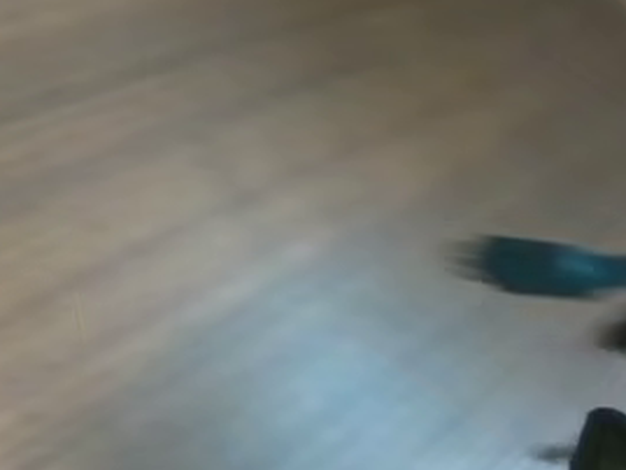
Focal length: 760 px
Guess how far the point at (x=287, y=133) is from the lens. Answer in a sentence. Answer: The camera sees the point at (x=287, y=133) at a depth of 0.502m.
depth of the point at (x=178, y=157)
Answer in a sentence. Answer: The range from the camera to the point at (x=178, y=157) is 0.449m.
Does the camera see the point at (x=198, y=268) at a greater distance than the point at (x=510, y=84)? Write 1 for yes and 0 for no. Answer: 0
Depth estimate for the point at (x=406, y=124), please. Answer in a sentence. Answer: The estimated depth of the point at (x=406, y=124) from the camera is 0.564m.
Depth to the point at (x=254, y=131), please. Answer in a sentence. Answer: The point at (x=254, y=131) appears at a camera distance of 0.488m.
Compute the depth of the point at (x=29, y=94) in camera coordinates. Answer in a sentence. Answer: Relative to the camera, the point at (x=29, y=94) sits at a depth of 0.414m.
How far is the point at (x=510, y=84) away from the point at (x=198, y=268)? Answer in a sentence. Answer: The distance from the point at (x=510, y=84) to the point at (x=198, y=268) is 0.354m.
